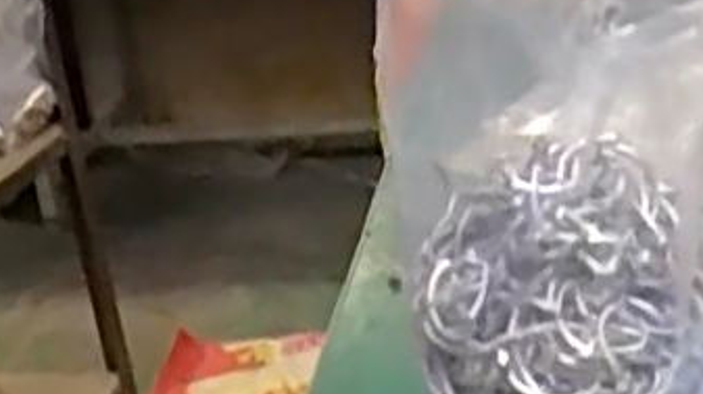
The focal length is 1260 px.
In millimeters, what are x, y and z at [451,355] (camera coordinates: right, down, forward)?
(32, 51, 404)

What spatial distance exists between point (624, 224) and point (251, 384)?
5.894 feet

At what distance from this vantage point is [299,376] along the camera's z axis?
2124mm

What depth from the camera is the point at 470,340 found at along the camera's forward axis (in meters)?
0.398

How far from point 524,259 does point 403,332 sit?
0.941 ft

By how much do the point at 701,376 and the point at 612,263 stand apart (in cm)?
4.5

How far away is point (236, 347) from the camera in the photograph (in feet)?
7.641

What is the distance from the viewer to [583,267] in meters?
0.395

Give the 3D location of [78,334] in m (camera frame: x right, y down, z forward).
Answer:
(-0.512, 0.259, 2.377)

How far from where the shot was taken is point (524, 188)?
1.337 feet

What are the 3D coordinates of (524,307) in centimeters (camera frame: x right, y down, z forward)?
(5.5, 3.5, 40.0)

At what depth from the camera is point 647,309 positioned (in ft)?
1.302

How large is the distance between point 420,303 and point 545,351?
1.85 inches

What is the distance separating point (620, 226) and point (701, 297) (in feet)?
0.120

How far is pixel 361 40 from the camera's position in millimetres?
2674

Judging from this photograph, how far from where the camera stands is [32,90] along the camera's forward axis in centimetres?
161.2

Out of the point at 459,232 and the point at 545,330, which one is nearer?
the point at 545,330

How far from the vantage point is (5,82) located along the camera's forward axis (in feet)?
5.337

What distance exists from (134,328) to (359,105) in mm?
677
